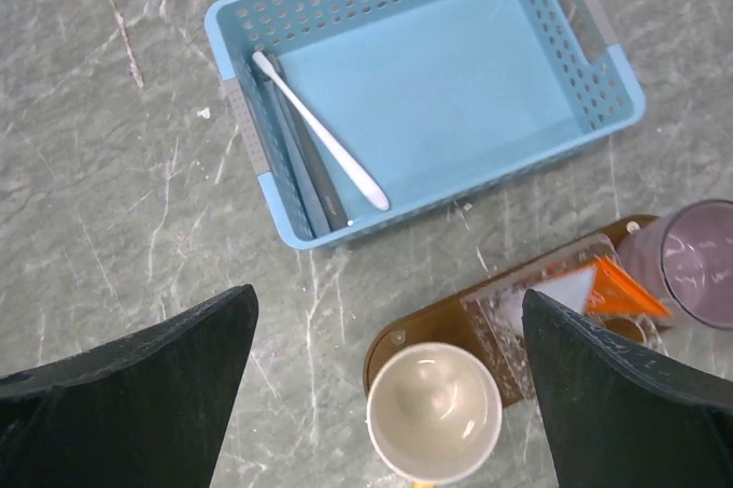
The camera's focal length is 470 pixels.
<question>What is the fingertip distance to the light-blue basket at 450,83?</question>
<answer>0.34 m</answer>
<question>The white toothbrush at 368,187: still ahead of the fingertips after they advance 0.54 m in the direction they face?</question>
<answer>nope</answer>
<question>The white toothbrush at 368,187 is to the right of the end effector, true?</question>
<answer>nope</answer>
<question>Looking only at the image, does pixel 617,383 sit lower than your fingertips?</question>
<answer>yep</answer>
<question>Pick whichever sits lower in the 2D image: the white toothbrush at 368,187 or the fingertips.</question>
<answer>the fingertips</answer>
